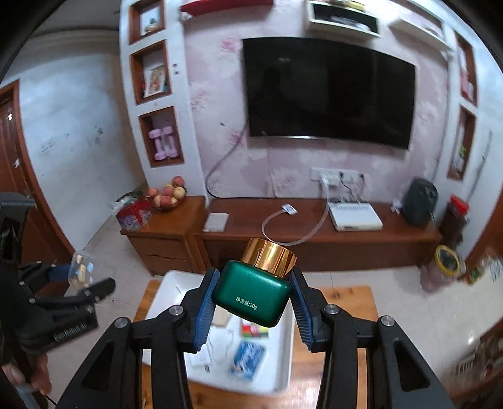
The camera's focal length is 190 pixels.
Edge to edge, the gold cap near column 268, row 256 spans 0.017 meters.
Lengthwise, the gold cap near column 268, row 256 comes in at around 0.031 meters.
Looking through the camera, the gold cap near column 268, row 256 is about 0.109 meters away.
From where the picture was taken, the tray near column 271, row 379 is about 0.298 meters away.
